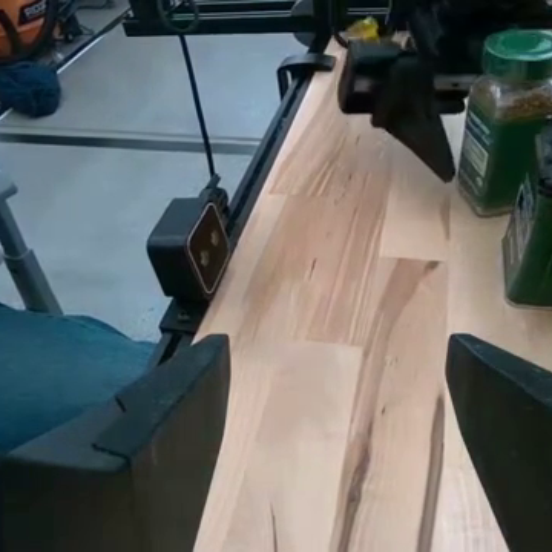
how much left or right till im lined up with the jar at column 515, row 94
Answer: 4.4 in right
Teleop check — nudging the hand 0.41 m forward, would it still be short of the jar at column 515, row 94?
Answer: No
